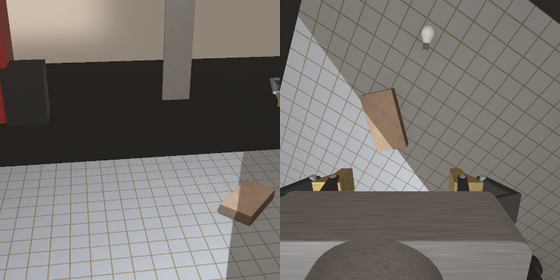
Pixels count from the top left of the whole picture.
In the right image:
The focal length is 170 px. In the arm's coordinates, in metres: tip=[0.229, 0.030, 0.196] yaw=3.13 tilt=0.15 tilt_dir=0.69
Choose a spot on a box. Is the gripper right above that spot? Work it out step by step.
Box: at (384, 120)
Going straight down, the gripper lands at: (424, 116)
Gap right in the picture ≈ -0.078 m
Gap up in the picture ≈ -0.004 m
Picture right, in the arm's axes = (cos(yaw), sin(yaw)) = (cos(3.13), sin(3.13)) = (-1.000, 0.012)
Picture up, in the arm's axes = (-sin(yaw), cos(yaw)) = (-0.012, -1.000)
Move = gap right * picture right + gap up * picture up = -0.078 * (-1.000, 0.012) + (-0.004) * (-0.012, -1.000) = (0.078, 0.003) m
Target = tip + move = (0.229, 0.030) + (0.078, 0.003) = (0.307, 0.033) m
Distance to move = sqrt(0.078^2 + 0.003^2) = 0.078 m
Lined up (within 0.02 m)? 0.078 >= 0.02, so no
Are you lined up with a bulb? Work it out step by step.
Bulb: at (427, 36)
Going straight down, the gripper lands at: (424, 116)
Gap right in the picture ≈ 0.005 m
Gap up in the picture ≈ 0.139 m
Picture right, in the arm's axes = (cos(yaw), sin(yaw)) = (cos(3.13), sin(3.13)) = (-1.000, 0.012)
Picture up, in the arm's axes = (-sin(yaw), cos(yaw)) = (-0.012, -1.000)
Move = gap right * picture right + gap up * picture up = 0.005 * (-1.000, 0.012) + 0.139 * (-0.012, -1.000) = (-0.007, -0.139) m
Target = tip + move = (0.229, 0.030) + (-0.007, -0.139) = (0.222, -0.109) m
Distance to move = sqrt((-0.007)^2 + (-0.139)^2) = 0.139 m
Lined up (within 0.02 m)? 0.139 >= 0.02, so no
